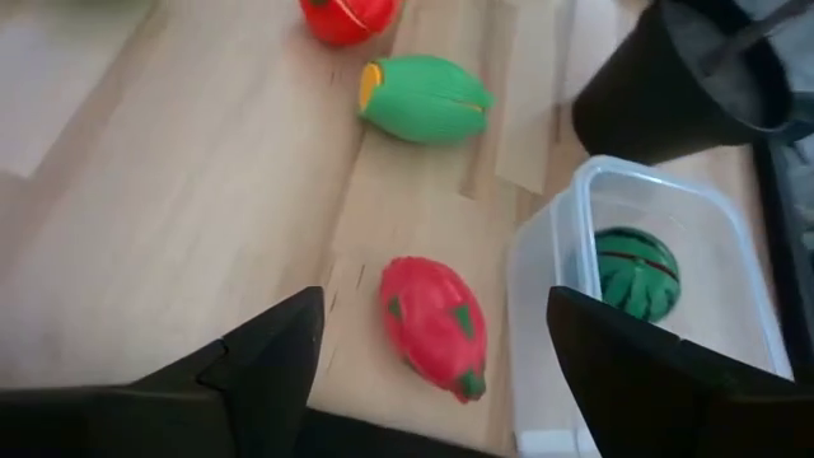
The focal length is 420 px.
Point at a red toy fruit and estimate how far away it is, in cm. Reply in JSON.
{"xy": [434, 316], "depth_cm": 18.7}
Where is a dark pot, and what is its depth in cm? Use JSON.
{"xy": [656, 113], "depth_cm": 27.1}
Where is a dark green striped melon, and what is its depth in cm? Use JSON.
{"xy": [640, 280], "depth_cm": 22.3}
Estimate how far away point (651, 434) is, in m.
0.070
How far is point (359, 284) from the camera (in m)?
0.226
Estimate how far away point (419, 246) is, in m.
0.248
